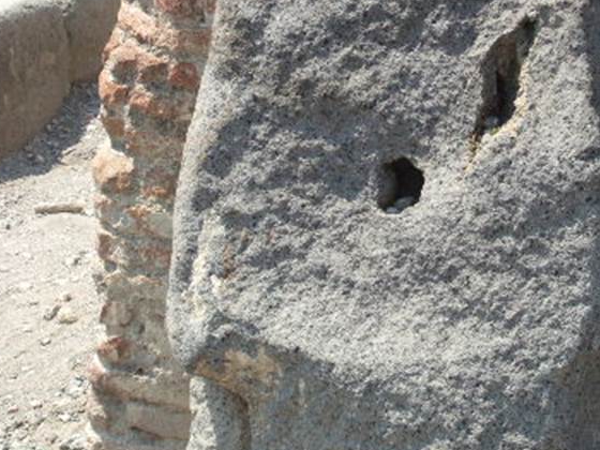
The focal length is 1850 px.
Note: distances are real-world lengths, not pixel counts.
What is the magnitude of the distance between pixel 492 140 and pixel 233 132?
1.62ft

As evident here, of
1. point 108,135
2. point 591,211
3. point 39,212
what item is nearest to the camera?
point 591,211

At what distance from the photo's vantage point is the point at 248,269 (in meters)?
3.38

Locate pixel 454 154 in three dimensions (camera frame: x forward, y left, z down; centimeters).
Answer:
(328, -27, -12)

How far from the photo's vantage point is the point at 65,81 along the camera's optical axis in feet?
20.7

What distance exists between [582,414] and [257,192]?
71cm

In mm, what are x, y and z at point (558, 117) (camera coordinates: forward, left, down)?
(3186, -446, -186)

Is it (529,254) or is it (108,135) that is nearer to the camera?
(529,254)

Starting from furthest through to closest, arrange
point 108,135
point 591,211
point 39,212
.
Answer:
point 39,212 > point 108,135 > point 591,211

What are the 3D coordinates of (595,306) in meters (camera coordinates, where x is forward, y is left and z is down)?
(3.15, -0.51, 0.14)

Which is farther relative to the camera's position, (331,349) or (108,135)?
(108,135)

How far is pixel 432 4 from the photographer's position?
10.8ft

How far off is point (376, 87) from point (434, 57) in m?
0.12

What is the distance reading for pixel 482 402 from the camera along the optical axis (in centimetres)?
318

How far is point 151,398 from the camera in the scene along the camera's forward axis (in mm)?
4172

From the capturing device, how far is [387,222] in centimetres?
331

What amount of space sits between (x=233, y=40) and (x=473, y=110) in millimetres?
473

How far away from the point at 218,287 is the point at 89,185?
2.48 m

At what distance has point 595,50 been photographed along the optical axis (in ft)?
10.5

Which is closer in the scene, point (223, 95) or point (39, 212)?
point (223, 95)

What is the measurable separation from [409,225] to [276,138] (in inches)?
12.0

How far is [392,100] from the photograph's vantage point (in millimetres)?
3327

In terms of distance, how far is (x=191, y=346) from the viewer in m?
3.41
